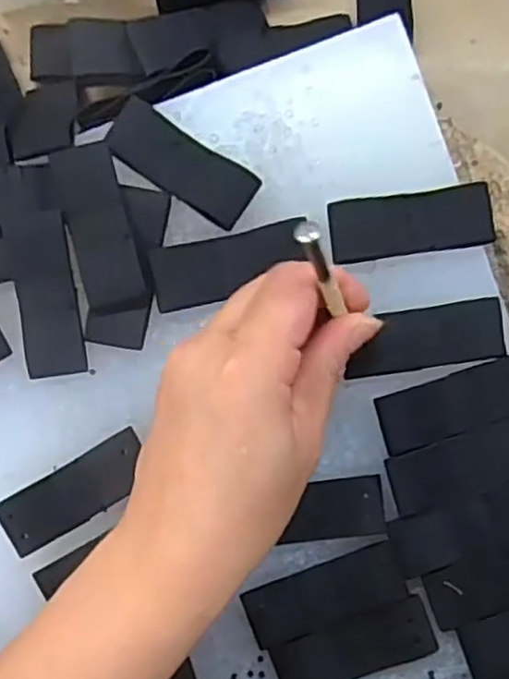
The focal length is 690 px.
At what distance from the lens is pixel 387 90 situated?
1.057ft

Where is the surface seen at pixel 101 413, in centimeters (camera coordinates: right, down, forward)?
(-6.6, 3.3, 29.5)

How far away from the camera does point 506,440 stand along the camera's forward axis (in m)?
0.290

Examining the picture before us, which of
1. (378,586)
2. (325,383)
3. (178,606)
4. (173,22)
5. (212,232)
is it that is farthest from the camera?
(173,22)

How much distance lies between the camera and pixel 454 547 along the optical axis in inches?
10.90

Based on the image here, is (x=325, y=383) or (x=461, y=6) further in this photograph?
(x=461, y=6)

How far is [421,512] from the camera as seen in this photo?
0.279 meters

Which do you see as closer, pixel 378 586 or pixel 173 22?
pixel 378 586

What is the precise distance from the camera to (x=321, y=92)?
12.66 inches

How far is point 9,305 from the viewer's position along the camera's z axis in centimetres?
30.0

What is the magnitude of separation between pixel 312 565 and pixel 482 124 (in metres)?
0.226

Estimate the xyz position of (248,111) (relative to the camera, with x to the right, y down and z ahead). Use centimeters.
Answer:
(-0.3, -9.4, 32.1)

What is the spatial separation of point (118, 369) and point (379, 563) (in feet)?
0.452

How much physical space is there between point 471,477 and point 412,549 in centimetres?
3.9

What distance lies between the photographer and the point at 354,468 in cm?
29.0

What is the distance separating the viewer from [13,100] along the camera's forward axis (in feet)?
1.154

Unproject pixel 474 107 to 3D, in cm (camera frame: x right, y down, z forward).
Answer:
(10.4, -10.6, 36.0)

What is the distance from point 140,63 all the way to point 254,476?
20.9 cm

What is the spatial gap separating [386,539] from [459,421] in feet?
0.190

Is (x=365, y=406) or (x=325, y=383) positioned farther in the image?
(x=365, y=406)

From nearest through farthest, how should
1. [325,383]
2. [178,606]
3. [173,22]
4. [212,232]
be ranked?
1. [178,606]
2. [325,383]
3. [212,232]
4. [173,22]

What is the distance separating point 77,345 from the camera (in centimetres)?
29.7

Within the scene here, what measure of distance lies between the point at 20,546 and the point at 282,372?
14.1 centimetres
